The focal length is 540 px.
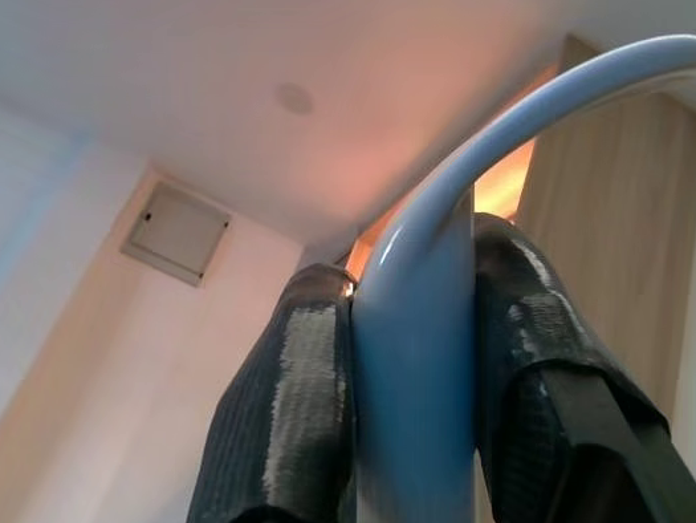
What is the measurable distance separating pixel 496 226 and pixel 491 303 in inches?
0.75

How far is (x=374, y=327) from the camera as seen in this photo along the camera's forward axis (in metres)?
0.07

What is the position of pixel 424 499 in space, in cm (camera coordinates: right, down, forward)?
(1.1, 3.5, 7.9)

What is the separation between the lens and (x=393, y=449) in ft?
0.26

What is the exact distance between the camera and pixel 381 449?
80 mm

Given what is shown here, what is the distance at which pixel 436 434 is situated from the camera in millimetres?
78

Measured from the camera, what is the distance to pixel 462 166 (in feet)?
0.23

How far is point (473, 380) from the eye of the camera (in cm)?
7.8

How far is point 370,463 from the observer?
81 mm

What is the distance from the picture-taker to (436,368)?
76 millimetres

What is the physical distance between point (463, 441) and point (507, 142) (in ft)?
0.14

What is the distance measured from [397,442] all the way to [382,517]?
1.3 centimetres

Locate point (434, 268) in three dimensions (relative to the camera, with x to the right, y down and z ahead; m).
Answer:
(0.012, 0.001, 0.074)

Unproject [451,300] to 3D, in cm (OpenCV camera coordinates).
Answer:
(1.4, 0.5, 7.5)

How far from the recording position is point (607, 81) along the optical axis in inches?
2.73
